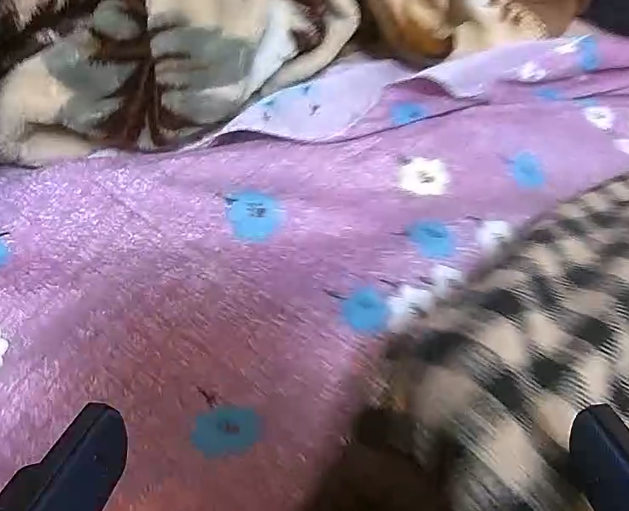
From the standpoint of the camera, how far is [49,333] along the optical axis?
0.580 feet

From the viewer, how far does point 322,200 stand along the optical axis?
235 millimetres

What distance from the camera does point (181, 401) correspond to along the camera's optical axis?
0.169 metres

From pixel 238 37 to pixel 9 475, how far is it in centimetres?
20.9

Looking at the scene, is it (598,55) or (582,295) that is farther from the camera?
(598,55)

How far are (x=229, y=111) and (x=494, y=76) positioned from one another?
170mm

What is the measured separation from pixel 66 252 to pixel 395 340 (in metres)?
0.136

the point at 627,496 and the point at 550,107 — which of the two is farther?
the point at 550,107

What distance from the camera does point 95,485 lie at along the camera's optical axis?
0.091 meters

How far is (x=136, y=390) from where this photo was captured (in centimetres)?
16.9

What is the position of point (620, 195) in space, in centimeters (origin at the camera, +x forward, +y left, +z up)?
(24.3, -16.0, 3.2)

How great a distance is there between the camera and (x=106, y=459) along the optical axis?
98 mm

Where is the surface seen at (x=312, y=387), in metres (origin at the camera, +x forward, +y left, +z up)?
(0.179, 0.001, -0.046)

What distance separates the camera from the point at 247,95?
25.2 cm

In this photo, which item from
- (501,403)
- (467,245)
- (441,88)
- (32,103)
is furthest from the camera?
(441,88)

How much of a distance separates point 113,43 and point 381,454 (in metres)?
0.197

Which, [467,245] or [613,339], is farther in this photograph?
[467,245]

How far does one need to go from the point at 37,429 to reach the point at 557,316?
6.95 inches

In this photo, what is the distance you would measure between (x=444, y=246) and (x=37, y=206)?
7.11 inches

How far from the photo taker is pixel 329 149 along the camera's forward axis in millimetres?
253

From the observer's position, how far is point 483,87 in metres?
0.298

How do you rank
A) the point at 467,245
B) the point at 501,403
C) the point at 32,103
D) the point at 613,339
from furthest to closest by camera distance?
the point at 467,245
the point at 32,103
the point at 613,339
the point at 501,403

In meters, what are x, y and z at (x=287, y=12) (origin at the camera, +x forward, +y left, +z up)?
(0.256, 0.016, 0.128)
